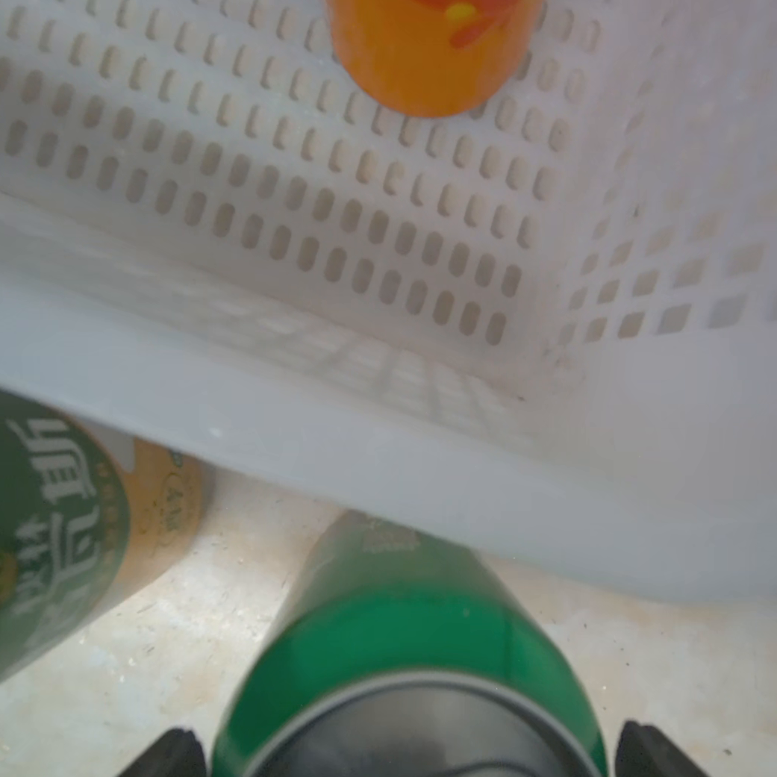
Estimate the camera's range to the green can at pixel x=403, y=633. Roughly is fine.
3 inches
